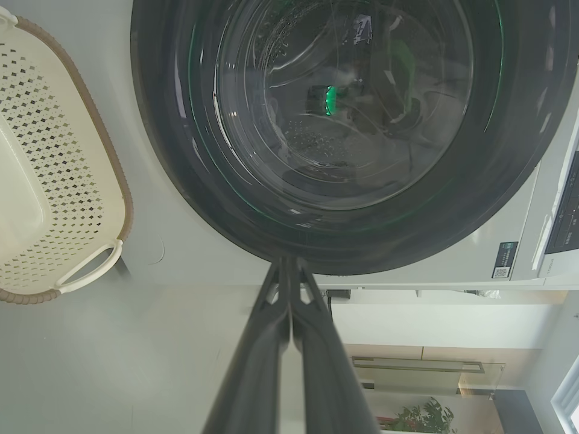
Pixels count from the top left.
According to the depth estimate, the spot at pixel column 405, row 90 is 385 mm from the camera.
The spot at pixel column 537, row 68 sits 287 mm from the camera.
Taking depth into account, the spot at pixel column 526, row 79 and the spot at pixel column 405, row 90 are 127 mm apart.
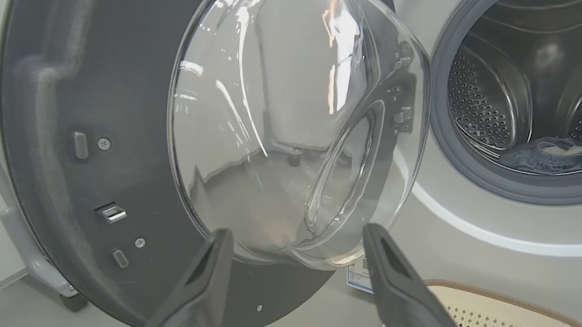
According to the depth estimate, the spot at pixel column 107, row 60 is 215 mm from the camera.
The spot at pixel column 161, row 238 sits 261 mm from the camera.
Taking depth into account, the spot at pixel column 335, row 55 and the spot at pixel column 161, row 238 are 209 mm apart.
